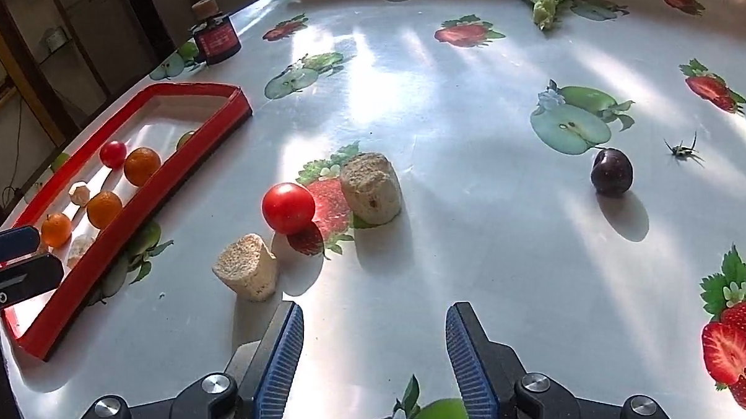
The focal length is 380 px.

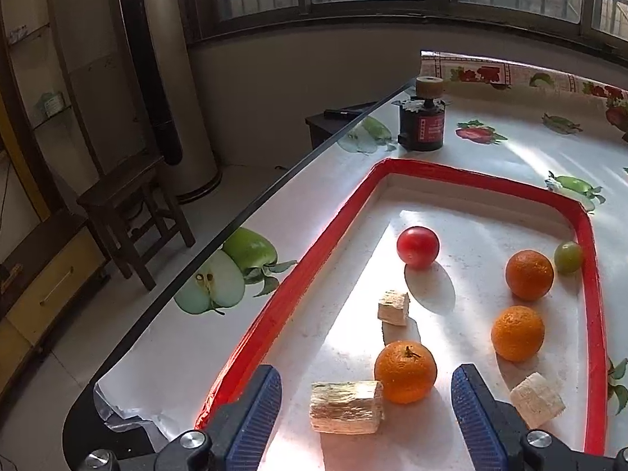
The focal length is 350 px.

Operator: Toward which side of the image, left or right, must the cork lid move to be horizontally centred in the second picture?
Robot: left
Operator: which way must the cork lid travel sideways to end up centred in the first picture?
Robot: right
